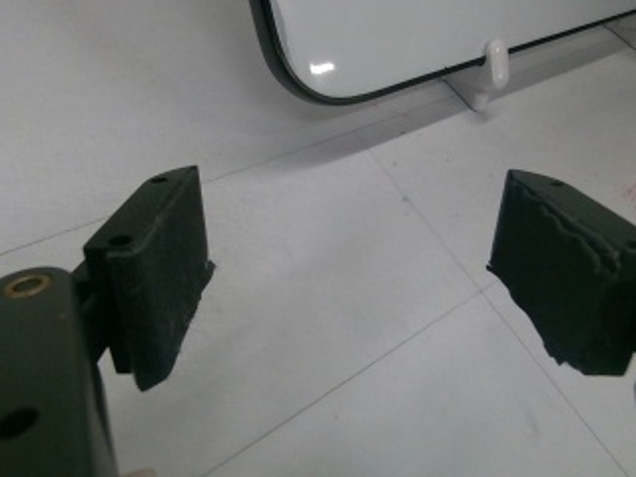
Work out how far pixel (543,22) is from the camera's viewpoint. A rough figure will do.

0.22 meters.

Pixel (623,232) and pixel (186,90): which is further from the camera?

Pixel (186,90).

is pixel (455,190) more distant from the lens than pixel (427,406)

Yes.

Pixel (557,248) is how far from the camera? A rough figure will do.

0.08 meters.

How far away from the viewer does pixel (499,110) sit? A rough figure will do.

0.23 meters.

